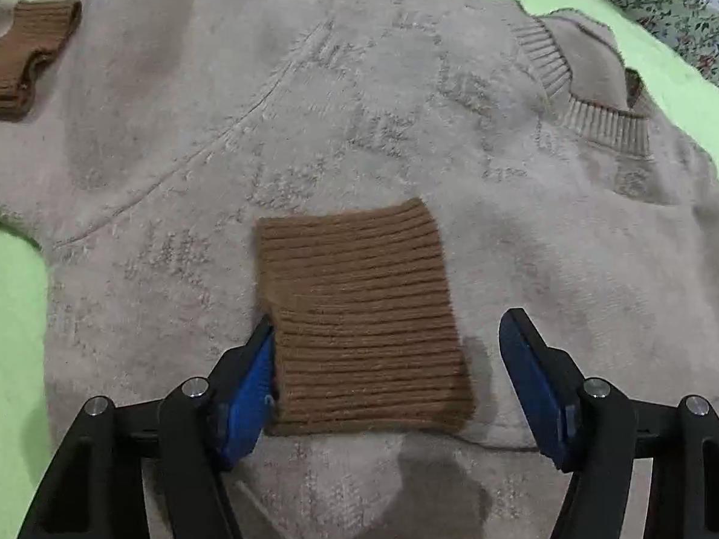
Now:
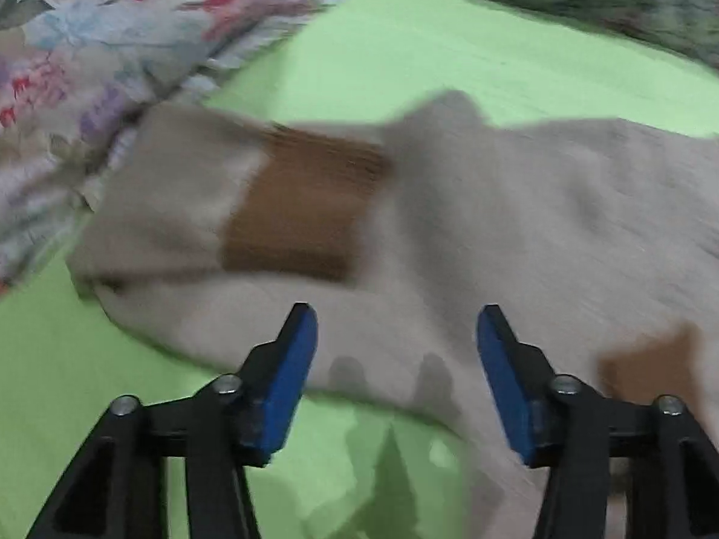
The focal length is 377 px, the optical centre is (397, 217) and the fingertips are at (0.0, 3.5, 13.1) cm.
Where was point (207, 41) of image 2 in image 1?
out of view
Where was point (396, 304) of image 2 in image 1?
[46, 133]
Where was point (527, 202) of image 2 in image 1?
[199, 39]
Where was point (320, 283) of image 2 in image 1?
[7, 123]
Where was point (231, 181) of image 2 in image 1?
out of view
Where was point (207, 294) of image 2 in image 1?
out of view
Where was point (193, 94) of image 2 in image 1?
out of view
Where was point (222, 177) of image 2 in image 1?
out of view
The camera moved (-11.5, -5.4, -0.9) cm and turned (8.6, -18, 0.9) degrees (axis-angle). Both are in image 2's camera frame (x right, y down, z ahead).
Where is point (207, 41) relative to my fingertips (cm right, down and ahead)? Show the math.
In image 1: out of view, so can't triangulate
Depth ≈ 22.4 cm
Right of the camera ≈ -13.6 cm
Down from the camera ≈ -12.6 cm
From the fingertips = (right, down, depth) − fingertips = (-13.6, -12.6, 22.4) − (0.0, 3.5, 13.1) = (-13.6, -16.1, 9.3) cm
Between the fingers? no
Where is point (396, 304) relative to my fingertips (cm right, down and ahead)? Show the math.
In image 1: (46, 133)
Lens distortion: too large to triangulate
Depth ≈ 16.5 cm
Right of the camera = (x − centre x) × depth / focal length = (396 − 397) × 16.5 / 377 = 0.0 cm
Down from the camera = (y − centre y) × depth / focal length = (304 − 217) × 16.5 / 377 = 3.8 cm
From the fingertips = (right, down, depth) − fingertips = (0.0, 3.8, 16.5) − (0.0, 3.5, 13.1) = (0.0, 0.3, 3.4) cm
Between the fingers? no
